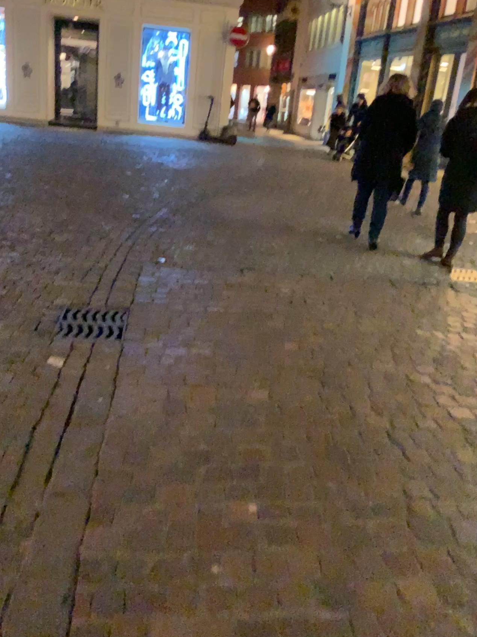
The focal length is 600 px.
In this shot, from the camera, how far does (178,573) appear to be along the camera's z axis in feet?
5.62

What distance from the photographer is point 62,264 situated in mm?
4464

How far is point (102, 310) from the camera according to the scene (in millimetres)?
3690

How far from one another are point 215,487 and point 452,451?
101 centimetres

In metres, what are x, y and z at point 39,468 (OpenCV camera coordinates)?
(-0.71, 0.53, 2.13)

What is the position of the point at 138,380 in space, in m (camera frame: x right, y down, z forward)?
(-0.47, 0.30, 2.84)

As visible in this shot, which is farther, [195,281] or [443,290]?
[443,290]

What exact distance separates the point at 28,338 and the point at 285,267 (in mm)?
2320

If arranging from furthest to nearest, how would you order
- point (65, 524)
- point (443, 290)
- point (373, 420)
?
point (443, 290), point (373, 420), point (65, 524)

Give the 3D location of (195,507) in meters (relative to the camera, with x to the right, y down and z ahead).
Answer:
(-0.14, 0.63, 1.99)

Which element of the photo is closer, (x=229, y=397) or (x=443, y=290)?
(x=229, y=397)

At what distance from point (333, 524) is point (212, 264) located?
10.1 ft

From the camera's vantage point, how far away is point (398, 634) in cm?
157

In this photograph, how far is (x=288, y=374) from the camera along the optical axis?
9.81 feet

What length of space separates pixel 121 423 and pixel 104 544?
710 millimetres

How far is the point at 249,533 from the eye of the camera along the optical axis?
6.19 ft

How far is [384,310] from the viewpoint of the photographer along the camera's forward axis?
4.11m

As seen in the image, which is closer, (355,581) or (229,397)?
(355,581)

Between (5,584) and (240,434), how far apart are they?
3.44 ft

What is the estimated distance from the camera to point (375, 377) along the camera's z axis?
305cm

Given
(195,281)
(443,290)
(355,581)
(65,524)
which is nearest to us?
(355,581)

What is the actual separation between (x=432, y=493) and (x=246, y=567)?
0.79 m

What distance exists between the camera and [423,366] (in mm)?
3259
